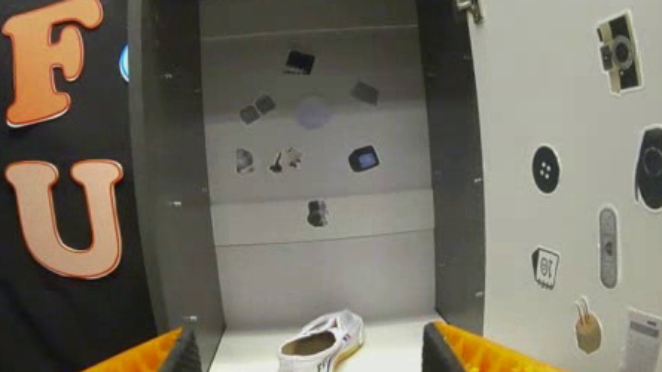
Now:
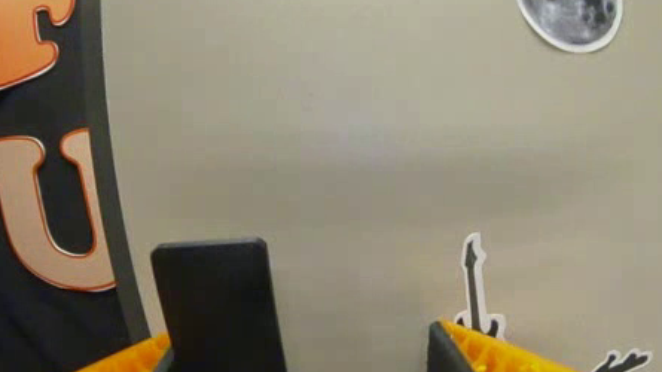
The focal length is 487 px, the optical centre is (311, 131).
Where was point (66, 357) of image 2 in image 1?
[67, 343]
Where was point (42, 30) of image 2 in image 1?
[57, 83]
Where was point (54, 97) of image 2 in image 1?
[67, 134]
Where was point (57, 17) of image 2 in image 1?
[69, 74]
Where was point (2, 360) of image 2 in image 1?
[8, 334]
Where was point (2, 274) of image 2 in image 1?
[14, 266]
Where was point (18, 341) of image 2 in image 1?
[22, 323]
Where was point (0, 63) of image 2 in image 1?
[23, 104]
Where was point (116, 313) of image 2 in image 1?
[110, 307]
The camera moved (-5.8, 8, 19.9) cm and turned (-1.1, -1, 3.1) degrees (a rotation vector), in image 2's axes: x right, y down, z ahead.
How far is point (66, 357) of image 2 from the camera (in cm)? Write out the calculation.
In image 1: (67, 343)
Lens distortion: too large to triangulate
Estimated depth ~ 72.2 cm
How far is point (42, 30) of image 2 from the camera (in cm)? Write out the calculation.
In image 1: (57, 83)
Lens distortion: too large to triangulate
Estimated depth ~ 70.4 cm
